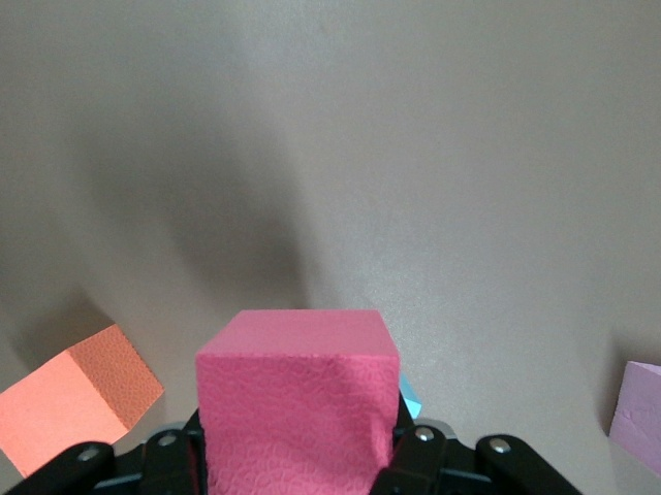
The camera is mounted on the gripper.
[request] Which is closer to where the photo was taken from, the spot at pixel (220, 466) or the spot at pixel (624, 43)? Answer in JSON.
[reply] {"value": "spot at pixel (220, 466)"}
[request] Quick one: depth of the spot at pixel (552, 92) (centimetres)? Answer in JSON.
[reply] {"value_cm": 28.3}
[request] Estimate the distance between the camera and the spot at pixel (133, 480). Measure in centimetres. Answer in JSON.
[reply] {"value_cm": 10.2}
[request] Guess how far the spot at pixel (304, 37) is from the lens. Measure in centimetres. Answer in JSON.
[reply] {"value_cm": 27.2}
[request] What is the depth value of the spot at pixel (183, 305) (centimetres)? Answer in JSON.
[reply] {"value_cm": 27.8}
